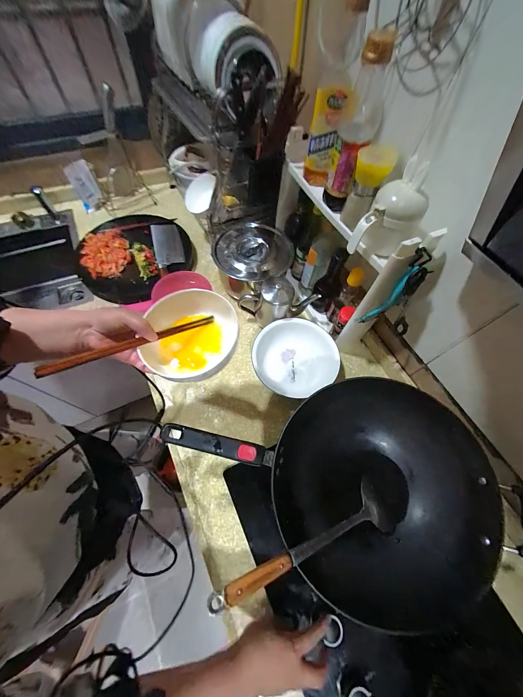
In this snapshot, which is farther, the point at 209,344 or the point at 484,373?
the point at 484,373

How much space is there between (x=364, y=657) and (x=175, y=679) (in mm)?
344

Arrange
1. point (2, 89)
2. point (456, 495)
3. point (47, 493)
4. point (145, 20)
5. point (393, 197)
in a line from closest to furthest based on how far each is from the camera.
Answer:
point (47, 493) < point (393, 197) < point (456, 495) < point (145, 20) < point (2, 89)

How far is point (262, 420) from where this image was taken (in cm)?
62.2

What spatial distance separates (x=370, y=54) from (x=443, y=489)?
69.1cm

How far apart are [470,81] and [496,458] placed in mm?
614

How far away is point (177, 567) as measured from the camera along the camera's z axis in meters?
1.06

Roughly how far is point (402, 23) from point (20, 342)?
692 millimetres

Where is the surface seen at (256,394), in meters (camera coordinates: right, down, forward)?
(-0.014, 0.117, 0.653)

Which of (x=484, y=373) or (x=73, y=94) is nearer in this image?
(x=484, y=373)

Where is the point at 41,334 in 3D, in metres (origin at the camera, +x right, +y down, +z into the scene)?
(-0.298, -0.019, 0.347)

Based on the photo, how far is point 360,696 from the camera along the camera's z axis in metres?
0.41

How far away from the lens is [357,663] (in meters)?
0.45

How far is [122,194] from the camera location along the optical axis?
3.131ft

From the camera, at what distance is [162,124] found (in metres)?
0.82

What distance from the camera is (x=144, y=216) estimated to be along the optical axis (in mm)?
861

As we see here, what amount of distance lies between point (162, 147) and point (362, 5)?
740 mm

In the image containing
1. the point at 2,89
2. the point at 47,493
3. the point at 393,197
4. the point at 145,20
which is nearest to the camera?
the point at 47,493

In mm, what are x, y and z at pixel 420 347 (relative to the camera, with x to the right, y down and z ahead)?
(361, -2, 583)

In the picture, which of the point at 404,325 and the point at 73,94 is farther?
the point at 73,94

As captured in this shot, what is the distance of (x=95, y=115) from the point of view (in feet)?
2.76

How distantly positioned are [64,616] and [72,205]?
1044 millimetres

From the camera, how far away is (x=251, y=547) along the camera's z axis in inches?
19.60
